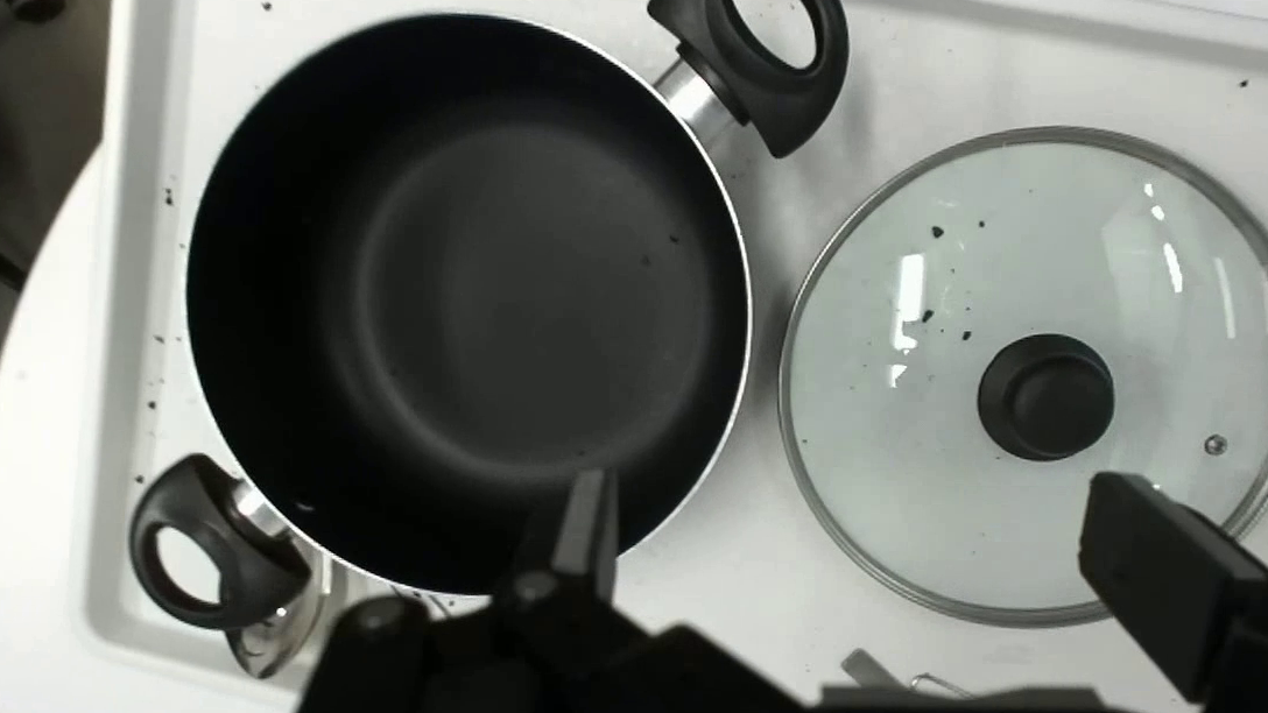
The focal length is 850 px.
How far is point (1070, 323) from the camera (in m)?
0.427
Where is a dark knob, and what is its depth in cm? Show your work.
Pixel: (1049, 382)
Endpoints: (1045, 334), (1045, 460)
Size in pixels = 460 - 334 = 126 px
Actual size ≈ 6.2 cm
Distance = focal length · actual size / size in pixels = 850 · 6.2 / 126 = 41.8 cm
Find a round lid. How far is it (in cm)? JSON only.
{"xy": [1049, 324], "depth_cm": 42.8}
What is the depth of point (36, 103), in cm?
129.1
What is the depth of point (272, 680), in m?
0.525
